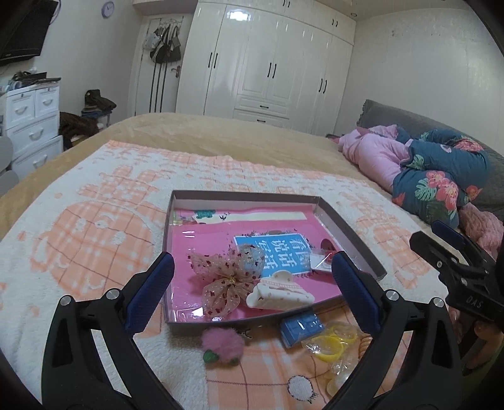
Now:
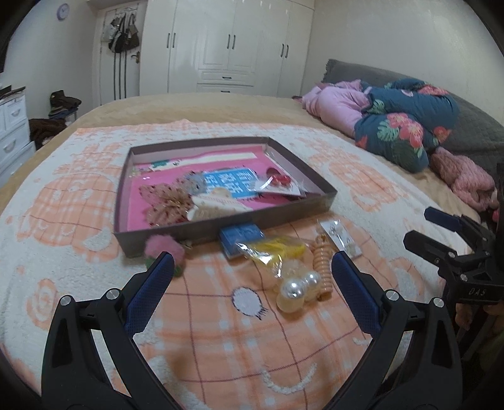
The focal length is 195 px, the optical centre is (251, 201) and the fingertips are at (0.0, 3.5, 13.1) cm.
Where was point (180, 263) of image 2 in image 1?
[240, 354]
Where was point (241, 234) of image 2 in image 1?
[304, 327]
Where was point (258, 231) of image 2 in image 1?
[317, 322]
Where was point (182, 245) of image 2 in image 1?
[243, 336]
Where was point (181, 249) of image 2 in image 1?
[242, 342]
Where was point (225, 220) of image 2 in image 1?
[289, 313]
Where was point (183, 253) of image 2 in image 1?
[243, 345]
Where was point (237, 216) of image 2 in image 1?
[301, 309]
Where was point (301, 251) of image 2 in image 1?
[353, 342]
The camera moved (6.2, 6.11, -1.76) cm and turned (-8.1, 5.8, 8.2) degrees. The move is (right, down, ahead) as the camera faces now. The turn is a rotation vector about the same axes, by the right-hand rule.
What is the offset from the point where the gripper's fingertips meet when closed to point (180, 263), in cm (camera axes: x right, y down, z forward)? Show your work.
Match in image 1: (240, 354)
Lens distortion: too large to triangulate
Depth by eye ≈ 17.2 cm
Right of the camera ≈ -6.8 cm
Down from the camera ≈ 6.0 cm
Offset = (right, down, depth) - fingertips = (-6.8, 6.0, 17.2) - (0.0, 3.5, 13.1) = (-6.8, 2.5, 4.1) cm
Is that point where the fingertips would close? no
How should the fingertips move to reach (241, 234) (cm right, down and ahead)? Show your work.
Match in image 1: (304, 327)
Lens distortion: too large to triangulate
Depth by eye ≈ 20.2 cm
Right of the camera = (x - centre x) × depth / focal length = (241 - 251) × 20.2 / 195 = -1.0 cm
Down from the camera = (y - centre y) × depth / focal length = (234 - 201) × 20.2 / 195 = 3.4 cm
Offset = (right, down, depth) - fingertips = (-1.0, 3.4, 20.2) - (0.0, 3.5, 13.1) = (-1.0, -0.1, 7.1) cm
Is that point where the fingertips would close? no
